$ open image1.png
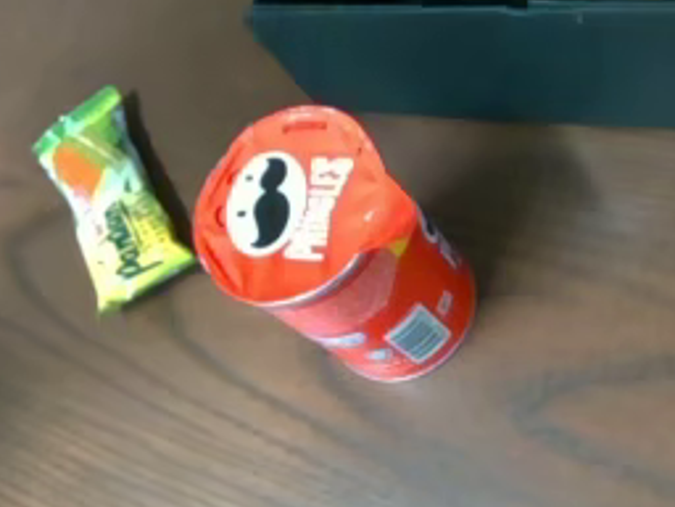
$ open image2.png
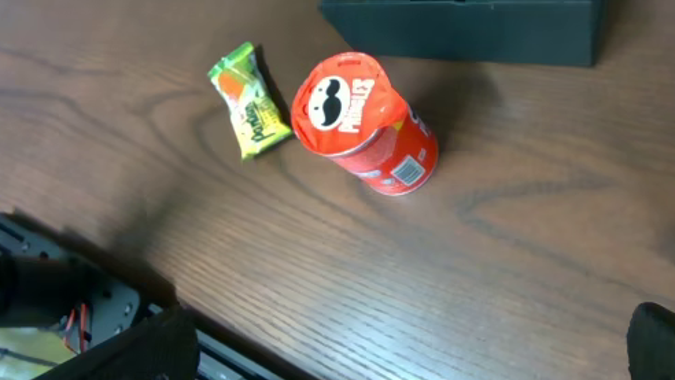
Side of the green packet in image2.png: left.
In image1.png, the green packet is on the left.
